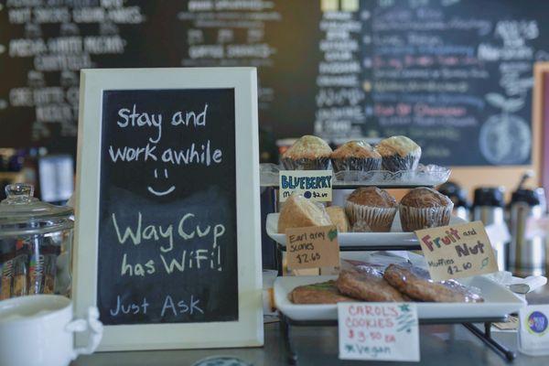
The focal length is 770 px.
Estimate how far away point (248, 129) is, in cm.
115.1
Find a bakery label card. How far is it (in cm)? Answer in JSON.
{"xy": [378, 331], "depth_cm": 102.8}
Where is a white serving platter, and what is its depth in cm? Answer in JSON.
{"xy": [425, 310], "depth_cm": 105.0}
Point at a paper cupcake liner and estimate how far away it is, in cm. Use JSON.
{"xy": [424, 217], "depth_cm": 120.1}
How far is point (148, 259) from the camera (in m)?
1.117
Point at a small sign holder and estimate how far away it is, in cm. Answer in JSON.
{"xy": [168, 202], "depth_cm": 113.1}
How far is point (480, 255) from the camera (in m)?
1.111
